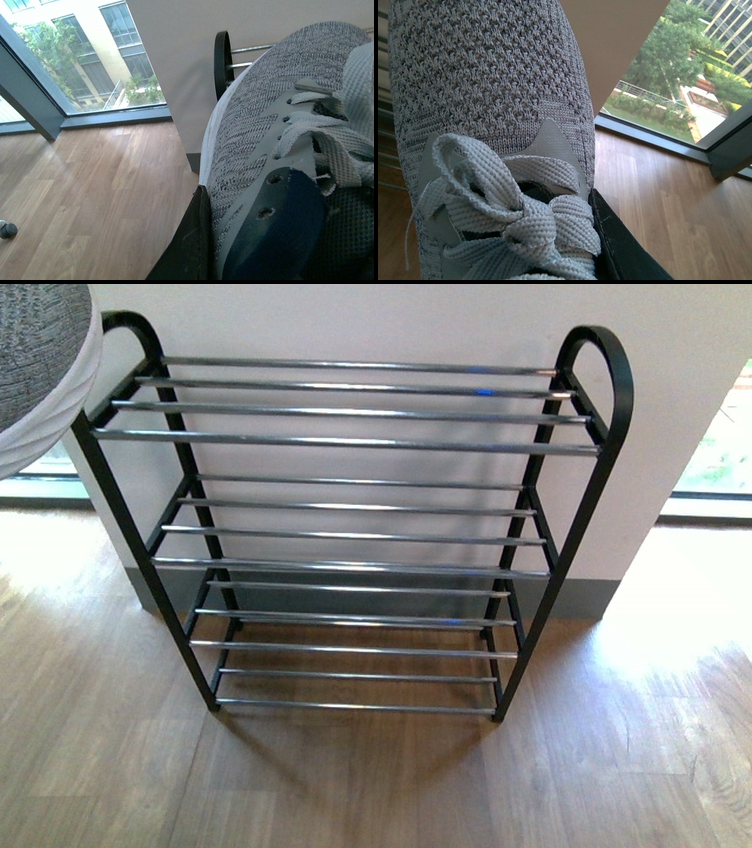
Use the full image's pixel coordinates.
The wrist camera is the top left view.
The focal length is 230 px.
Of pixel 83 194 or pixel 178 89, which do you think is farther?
pixel 83 194

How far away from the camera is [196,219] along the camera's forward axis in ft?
0.246

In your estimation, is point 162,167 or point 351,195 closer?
point 351,195

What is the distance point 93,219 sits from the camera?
3.252ft

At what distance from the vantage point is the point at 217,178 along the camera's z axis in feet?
0.299

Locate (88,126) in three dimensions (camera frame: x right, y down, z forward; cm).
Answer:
(-60.2, -10.4, 142.5)

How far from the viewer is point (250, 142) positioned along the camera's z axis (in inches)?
3.59

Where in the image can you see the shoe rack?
(222, 55)

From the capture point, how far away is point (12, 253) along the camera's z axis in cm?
97.8

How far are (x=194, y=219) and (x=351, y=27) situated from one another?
141 millimetres

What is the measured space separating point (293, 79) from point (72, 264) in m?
1.033

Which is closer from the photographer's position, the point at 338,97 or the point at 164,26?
the point at 338,97

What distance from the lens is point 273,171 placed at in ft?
0.233

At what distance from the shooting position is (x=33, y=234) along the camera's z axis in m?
1.017

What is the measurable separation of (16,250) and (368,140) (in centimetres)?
128.6

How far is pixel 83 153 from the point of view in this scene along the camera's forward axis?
1.316 meters

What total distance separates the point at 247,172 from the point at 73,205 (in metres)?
1.169

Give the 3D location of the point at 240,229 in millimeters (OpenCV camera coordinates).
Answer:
(15, 24, 65)
